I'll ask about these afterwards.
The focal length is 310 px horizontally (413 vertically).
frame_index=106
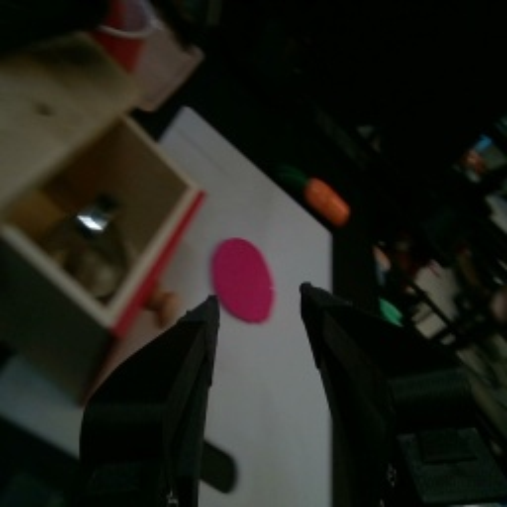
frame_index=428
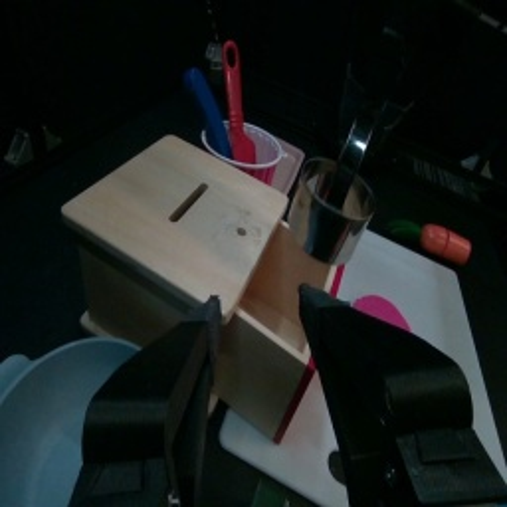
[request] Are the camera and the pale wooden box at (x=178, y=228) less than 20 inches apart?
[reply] yep
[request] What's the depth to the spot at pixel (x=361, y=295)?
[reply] ~16.3 inches
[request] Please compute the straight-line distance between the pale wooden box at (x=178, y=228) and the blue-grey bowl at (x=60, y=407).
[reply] ~5.4 inches
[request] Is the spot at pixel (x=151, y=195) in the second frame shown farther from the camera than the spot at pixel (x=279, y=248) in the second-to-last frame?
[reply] nope
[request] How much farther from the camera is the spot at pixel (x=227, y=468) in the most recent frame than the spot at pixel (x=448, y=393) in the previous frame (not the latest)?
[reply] 7.4 inches
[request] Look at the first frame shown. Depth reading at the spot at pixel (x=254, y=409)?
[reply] ~11.9 inches
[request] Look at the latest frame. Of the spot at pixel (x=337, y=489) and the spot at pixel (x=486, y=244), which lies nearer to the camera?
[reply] the spot at pixel (x=337, y=489)
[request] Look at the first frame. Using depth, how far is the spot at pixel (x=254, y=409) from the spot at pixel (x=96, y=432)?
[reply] ~9.9 inches
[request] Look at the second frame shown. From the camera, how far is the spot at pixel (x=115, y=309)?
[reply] ~10.6 inches
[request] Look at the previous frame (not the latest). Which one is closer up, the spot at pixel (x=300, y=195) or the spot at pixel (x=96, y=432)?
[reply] the spot at pixel (x=96, y=432)
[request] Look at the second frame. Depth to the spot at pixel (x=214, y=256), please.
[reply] ~9.4 inches
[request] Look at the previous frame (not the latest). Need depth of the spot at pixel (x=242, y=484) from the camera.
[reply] ~10.5 inches
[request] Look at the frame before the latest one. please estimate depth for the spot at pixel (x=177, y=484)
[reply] ~3.3 inches
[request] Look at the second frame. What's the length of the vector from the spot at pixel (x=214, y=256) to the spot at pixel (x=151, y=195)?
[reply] ~3.0 inches
